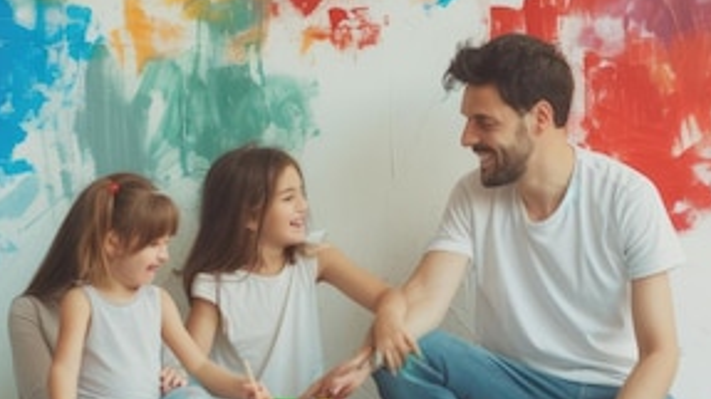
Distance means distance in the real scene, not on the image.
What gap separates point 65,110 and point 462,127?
80cm

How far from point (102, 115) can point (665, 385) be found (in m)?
1.24

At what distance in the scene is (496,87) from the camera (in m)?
3.44

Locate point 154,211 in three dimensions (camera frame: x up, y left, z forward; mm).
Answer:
(-22, 357, 3224)

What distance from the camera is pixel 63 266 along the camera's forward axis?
129 inches

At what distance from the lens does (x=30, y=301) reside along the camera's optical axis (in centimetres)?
325

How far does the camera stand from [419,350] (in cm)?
341

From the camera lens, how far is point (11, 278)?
3.58 m

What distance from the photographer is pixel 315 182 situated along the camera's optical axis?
12.0 ft

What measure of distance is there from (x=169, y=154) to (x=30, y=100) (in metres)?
0.29

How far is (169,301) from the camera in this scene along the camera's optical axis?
10.9 ft

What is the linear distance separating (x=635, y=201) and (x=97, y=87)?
3.56 ft

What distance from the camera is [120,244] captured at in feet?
10.6

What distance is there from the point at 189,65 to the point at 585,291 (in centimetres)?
91

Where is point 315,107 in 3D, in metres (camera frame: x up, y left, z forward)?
(0.19, 0.08, 3.66)

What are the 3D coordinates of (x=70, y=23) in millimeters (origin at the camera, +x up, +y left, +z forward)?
(348, 564, 3613)

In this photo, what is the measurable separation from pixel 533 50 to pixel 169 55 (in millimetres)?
732

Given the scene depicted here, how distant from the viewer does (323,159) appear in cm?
367
